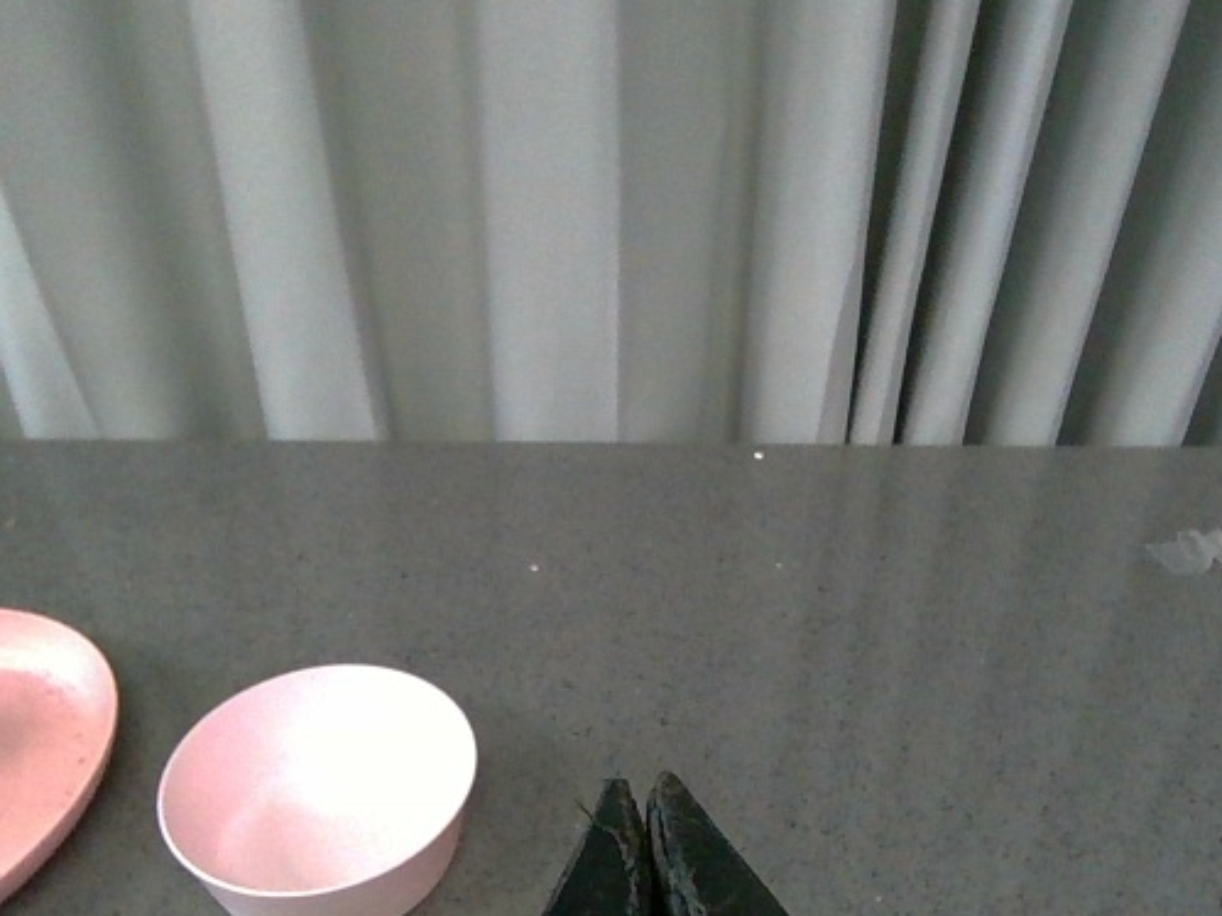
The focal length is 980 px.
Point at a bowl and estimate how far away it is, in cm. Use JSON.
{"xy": [309, 804], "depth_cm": 41.8}
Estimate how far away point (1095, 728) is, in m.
0.46
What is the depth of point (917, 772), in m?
0.44
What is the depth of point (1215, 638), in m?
0.52
